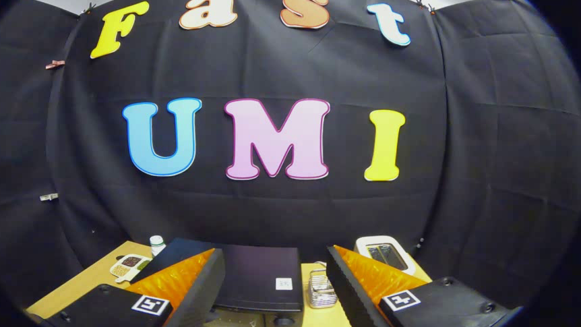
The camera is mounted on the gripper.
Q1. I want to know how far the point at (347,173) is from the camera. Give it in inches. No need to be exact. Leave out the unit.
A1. 33

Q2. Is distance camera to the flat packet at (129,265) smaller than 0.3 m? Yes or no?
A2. No.

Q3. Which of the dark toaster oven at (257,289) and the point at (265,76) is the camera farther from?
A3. point at (265,76)

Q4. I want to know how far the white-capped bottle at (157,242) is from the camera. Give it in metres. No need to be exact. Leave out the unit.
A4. 0.52

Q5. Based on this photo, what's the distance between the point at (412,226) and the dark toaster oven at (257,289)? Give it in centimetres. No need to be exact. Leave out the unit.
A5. 88

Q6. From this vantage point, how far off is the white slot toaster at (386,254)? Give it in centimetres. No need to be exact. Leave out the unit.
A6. 49

